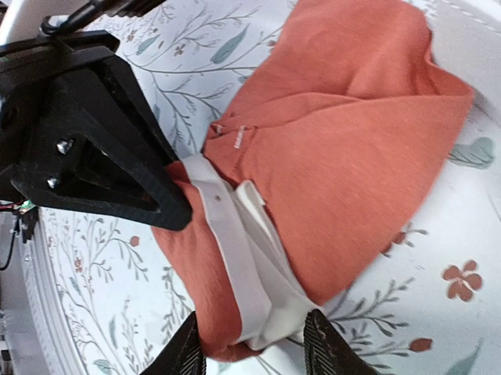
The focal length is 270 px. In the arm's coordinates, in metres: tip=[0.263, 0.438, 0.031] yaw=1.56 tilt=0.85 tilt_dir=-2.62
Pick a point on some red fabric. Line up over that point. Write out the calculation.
Red fabric: at (352, 119)
Where the gripper would land: (255, 321)
Gap right in the image ≈ 0.044 m
Gap up in the image ≈ 0.065 m
Image right, in the arm's axes = (cos(yaw), sin(yaw)) = (cos(1.56), sin(1.56)) = (0.011, 1.000)
Image up, in the arm's axes = (-sin(yaw), cos(yaw)) = (-1.000, 0.011)
Move = gap right · image right + gap up · image up = 0.044 · (0.011, 1.000) + 0.065 · (-1.000, 0.011) = (-0.065, 0.045) m
Target = tip + move = (0.263, 0.438) + (-0.065, 0.045) = (0.198, 0.483) m
Length of the move = √((-0.065)² + 0.045²) = 0.079 m
Lined up before moving (within 0.02 m)? 0.079 ≥ 0.02, so no
